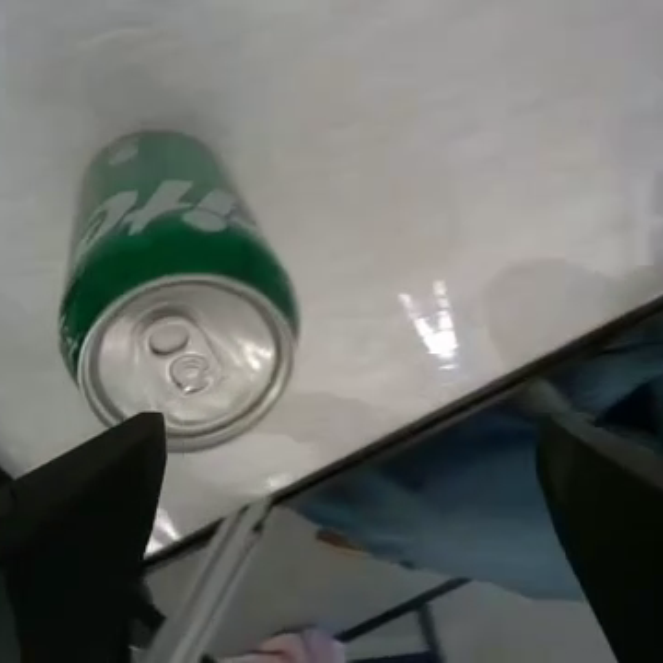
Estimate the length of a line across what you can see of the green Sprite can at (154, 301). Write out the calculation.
True size ~ 6.3 cm
Opposite edges: (65, 356), (260, 236)
Apparent size = sqrt((260 - 65)**2 + (356 - 236)**2) = 229 px
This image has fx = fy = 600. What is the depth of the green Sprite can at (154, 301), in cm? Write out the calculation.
Distance from the camera = focal length * true size / apparent size = 600 * 6.3 / 229 = 16.5 cm
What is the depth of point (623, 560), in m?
0.079
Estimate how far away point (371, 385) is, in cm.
34.8
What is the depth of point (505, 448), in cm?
40.7
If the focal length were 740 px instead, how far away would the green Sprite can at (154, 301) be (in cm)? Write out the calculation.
Distance from the camera = focal length * true size / apparent size = 740 * 6.3 / 229 = 20.4 cm
